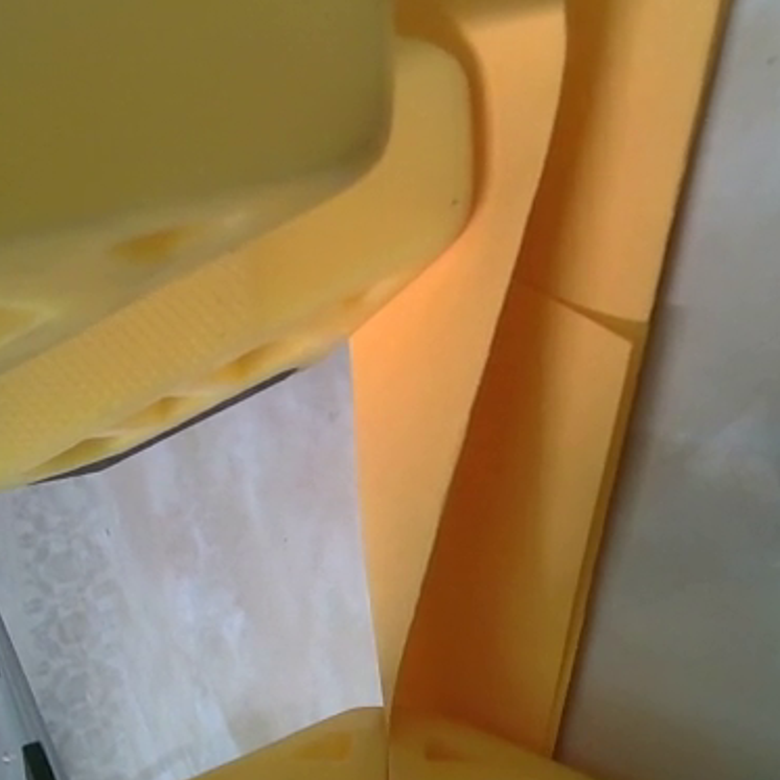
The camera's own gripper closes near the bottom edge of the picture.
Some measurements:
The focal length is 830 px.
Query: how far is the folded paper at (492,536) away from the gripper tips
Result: 1.2 inches from the fingertips.
